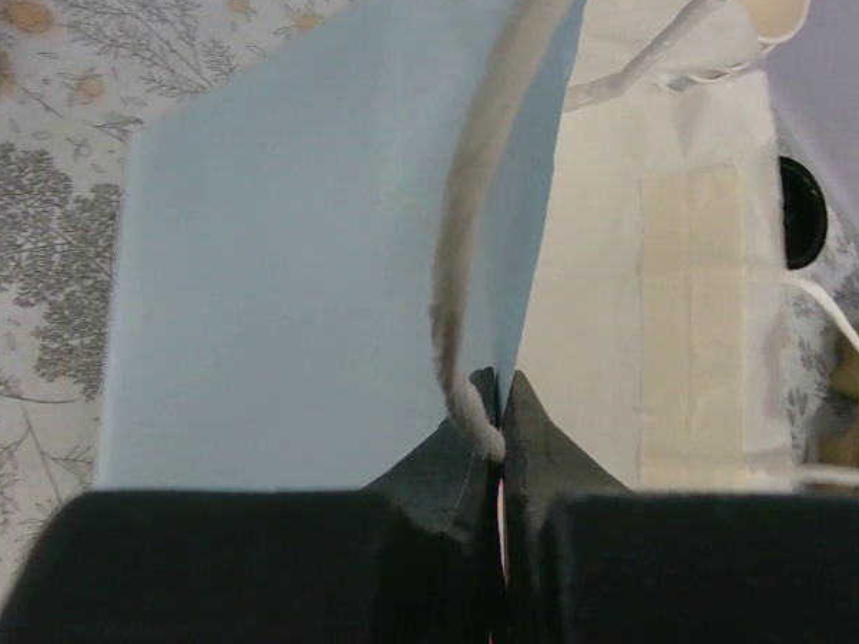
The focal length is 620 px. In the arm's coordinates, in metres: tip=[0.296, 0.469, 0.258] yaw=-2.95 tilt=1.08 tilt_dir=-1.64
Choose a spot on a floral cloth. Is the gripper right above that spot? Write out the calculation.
Floral cloth: at (120, 37)
Spot straight below the gripper: (322, 395)
Error right in the picture ≈ -0.120 m
Error up in the picture ≈ 0.199 m
Picture right, in the arm's axes = (cos(yaw), sin(yaw)) = (cos(-2.95), sin(-2.95)) = (-0.982, -0.190)
Picture up, in the arm's axes = (-sin(yaw), cos(yaw)) = (0.190, -0.982)
Move = error right · picture right + error up · picture up = -0.120 · (-0.982, -0.190) + 0.199 · (0.190, -0.982) = (0.156, -0.173) m
Target = tip + move = (0.296, 0.469) + (0.156, -0.173) = (0.452, 0.296) m
Length of the move = √(0.156² + (-0.173)²) = 0.233 m
Lined up (within 0.02 m)? 0.233 ≥ 0.02, so no
